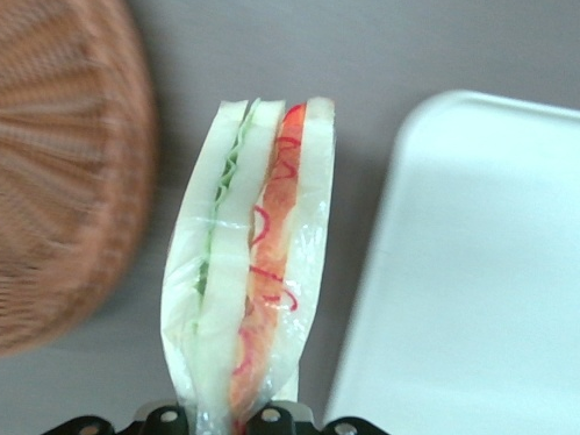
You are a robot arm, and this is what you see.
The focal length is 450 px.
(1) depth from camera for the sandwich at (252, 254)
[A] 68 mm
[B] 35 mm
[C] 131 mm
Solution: C
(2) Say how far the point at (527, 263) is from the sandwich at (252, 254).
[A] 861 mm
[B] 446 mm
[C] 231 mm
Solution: C
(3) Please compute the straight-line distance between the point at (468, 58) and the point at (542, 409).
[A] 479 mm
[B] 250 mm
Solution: B
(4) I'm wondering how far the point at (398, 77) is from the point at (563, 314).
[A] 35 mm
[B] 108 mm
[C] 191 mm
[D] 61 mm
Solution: C
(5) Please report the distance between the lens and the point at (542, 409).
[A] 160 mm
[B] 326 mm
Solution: B
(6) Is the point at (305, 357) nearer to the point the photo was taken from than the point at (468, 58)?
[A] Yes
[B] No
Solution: B
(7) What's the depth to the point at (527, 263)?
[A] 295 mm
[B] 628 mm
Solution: A
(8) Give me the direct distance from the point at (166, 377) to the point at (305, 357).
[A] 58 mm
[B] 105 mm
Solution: B
